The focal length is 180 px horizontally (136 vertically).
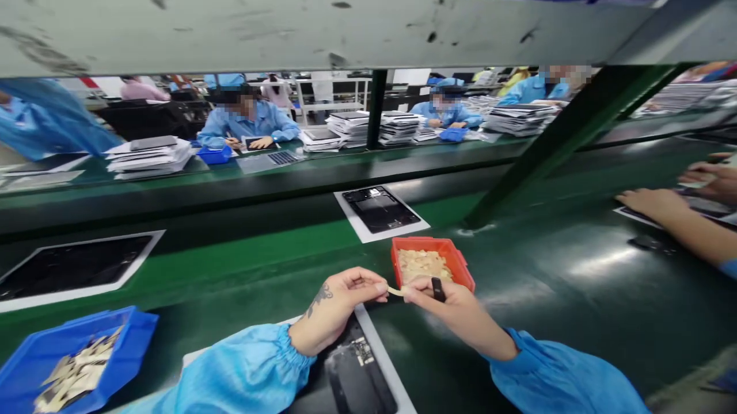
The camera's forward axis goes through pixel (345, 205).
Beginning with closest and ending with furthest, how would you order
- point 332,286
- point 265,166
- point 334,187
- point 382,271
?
point 332,286 < point 382,271 < point 334,187 < point 265,166

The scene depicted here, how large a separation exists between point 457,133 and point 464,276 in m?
1.076

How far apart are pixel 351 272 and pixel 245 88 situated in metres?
1.309

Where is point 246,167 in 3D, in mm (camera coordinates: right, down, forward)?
(-449, -228, 827)

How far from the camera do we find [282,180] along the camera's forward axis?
108.7cm

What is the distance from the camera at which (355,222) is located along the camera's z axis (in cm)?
52.6

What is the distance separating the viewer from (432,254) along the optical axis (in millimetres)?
423

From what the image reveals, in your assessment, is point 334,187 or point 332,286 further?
point 334,187

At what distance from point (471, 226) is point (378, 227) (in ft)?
0.813

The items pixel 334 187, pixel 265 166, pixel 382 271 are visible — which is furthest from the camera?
pixel 265 166

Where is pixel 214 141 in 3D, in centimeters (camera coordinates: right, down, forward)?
(-76.7, -49.5, 106.1)

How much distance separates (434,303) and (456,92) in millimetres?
1765

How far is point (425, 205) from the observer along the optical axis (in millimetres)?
590

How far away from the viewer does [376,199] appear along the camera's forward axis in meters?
0.622

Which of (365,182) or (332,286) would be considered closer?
(332,286)

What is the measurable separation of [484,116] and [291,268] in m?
1.843

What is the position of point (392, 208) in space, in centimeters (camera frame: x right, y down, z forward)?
(15.0, 1.3, 58.2)

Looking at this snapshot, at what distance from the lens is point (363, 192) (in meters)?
0.654

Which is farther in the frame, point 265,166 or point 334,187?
point 265,166

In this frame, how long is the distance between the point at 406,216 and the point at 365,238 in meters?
0.163

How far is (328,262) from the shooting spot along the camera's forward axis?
0.413 m

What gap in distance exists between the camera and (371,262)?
0.410 metres

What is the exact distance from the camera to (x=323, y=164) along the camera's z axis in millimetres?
1061
